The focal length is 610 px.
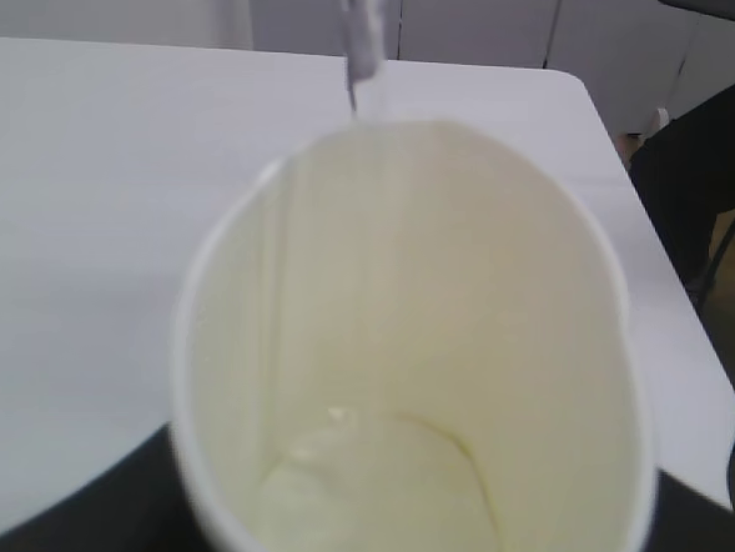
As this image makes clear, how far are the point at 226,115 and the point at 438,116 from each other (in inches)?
6.81

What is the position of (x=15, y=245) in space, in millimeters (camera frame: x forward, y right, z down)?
(361, -205, -18)

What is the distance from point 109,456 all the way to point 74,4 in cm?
65.6

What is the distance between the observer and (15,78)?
524mm

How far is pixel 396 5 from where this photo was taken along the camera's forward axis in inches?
64.21

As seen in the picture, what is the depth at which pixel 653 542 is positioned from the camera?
0.215ft

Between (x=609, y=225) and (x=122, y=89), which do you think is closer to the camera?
(x=609, y=225)

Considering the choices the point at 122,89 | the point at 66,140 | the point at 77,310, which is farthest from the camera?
the point at 122,89

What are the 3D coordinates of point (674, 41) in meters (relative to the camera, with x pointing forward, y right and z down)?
(1.621, 0.815, -0.622)

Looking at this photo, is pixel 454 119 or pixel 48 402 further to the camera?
pixel 454 119

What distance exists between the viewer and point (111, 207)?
39.3cm

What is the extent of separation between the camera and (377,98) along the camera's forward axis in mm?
528

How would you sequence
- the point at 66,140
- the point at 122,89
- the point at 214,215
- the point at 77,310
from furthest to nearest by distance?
the point at 122,89 > the point at 66,140 > the point at 214,215 > the point at 77,310

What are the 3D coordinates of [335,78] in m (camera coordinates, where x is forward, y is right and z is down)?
(0.556, -0.030, -0.181)

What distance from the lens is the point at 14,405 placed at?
28.0 centimetres

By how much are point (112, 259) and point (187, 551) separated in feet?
1.017

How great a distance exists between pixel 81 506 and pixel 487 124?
471 mm

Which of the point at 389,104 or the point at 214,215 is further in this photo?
the point at 389,104

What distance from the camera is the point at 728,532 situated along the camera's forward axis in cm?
6.8

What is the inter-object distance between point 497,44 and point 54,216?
152.8cm

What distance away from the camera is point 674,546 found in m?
0.065

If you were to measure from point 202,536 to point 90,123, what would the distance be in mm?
460

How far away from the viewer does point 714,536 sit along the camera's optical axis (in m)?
0.067
